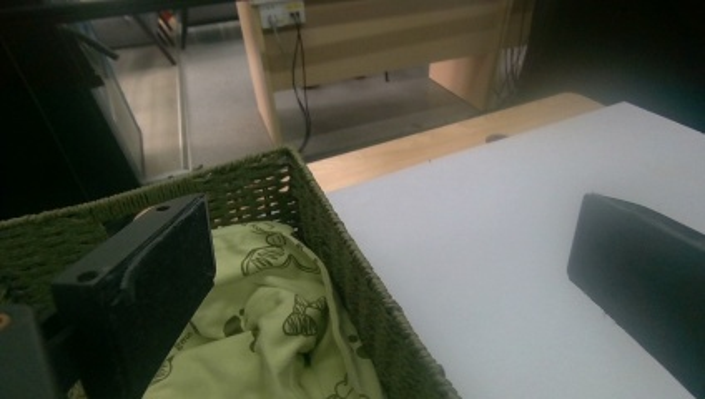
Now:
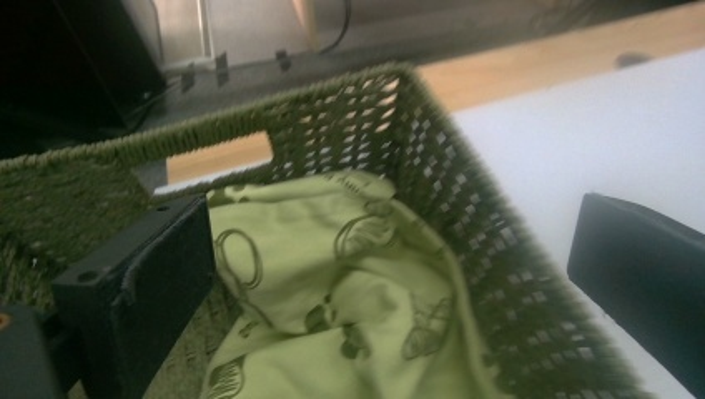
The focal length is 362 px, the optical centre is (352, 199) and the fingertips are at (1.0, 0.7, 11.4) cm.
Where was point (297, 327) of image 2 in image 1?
[218, 333]
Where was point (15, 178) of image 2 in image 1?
[19, 231]
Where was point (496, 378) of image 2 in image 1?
[358, 348]
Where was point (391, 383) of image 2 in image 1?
[273, 351]
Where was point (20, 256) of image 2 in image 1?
[8, 297]
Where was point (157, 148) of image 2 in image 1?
[119, 207]
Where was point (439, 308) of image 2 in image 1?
[315, 302]
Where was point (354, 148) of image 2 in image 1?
[266, 206]
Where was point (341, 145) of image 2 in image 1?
[255, 203]
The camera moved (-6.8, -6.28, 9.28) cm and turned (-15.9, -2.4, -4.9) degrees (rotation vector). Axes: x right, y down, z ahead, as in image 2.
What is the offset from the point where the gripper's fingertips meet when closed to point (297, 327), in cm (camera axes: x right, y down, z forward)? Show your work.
Match in image 1: (218, 333)
Lens distortion: small
Corrected for the turn = (218, 333) rotated by (15.9, 2.4, 4.9) degrees = (236, 216)
Disparity in y = 216 - 327 = -111 px
Pixels from centre = 216 - 199 = 17 px
Depth = (focal length * move down - pixels from centre * move ahead) / disparity = (362 * (-6.28) - 17 * 9.28) / (-111) = (-2273.36 - 157.76) / (-111) = -2431.12 / (-111) = 21.9 cm
Right of the camera = (x - centre x) * depth / focal length = (297 - 352) * 21.9 / 362 = -3.3 cm
Down from the camera = (y - centre y) * depth / focal length = (327 - 199) * 21.9 / 362 = 7.7 cm
Offset = (right, down, depth) - fingertips = (-3.3, 7.7, 21.9) - (1.0, 0.7, 11.4) = (-4.3, 7.0, 10.5) cm
Between the fingers? no
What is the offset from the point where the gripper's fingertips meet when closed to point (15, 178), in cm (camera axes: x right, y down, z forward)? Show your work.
Match in image 1: (19, 231)
Lens distortion: small
Corrected for the turn = (19, 231) rotated by (15.9, 2.4, 4.9) degrees = (41, 102)
Disparity in y = 102 - 178 = -76 px
Pixels from centre = 102 - 199 = -97 px
Depth = (focal length * move down - pixels from centre * move ahead) / disparity = (362 * (-6.28) - (-97) * 9.28) / (-76) = (-2273.36 - (-900.16)) / (-76) = -1373.2 / (-76) = 18.1 cm
Right of the camera ~ -17.0 cm
Down from the camera ~ -1.1 cm
Offset = (right, down, depth) - fingertips = (-17.0, -1.1, 18.1) - (1.0, 0.7, 11.4) = (-18.0, -1.8, 6.7) cm
Between the fingers? no
